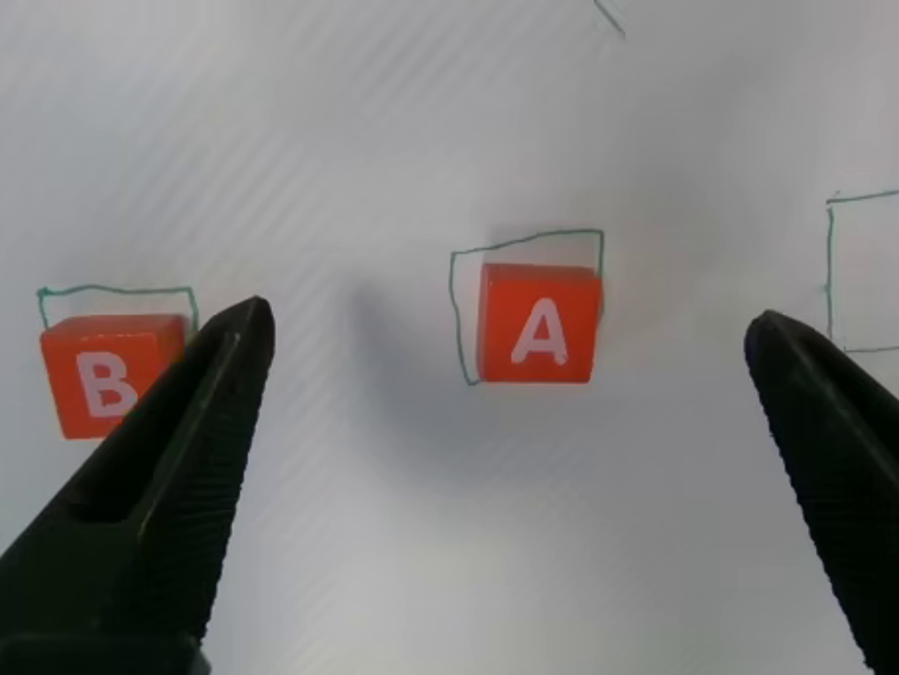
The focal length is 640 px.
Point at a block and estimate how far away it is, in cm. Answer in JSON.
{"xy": [539, 298], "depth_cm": 16.3}
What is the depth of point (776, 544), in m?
0.215
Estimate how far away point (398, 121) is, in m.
0.160
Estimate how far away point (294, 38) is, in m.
0.151
